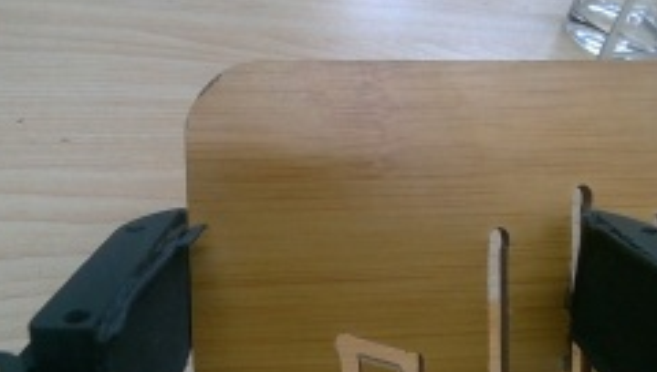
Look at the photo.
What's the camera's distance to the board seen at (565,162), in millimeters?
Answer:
96 mm
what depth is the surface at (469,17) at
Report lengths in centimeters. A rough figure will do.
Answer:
37 cm
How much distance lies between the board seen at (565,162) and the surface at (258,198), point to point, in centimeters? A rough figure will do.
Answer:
5 cm
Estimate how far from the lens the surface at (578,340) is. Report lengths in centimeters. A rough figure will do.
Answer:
9 cm
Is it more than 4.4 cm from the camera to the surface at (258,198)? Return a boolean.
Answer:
True
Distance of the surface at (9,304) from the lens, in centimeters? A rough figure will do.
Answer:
18 cm
